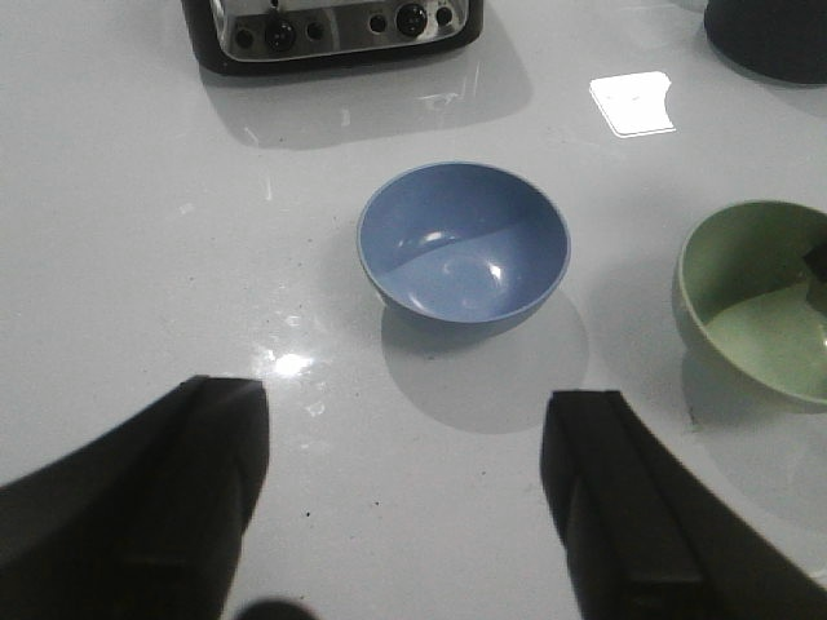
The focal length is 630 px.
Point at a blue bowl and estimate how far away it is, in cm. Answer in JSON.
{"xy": [464, 244], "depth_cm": 45.8}
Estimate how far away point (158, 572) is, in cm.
7.4
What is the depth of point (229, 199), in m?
0.495
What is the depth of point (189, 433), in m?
0.095
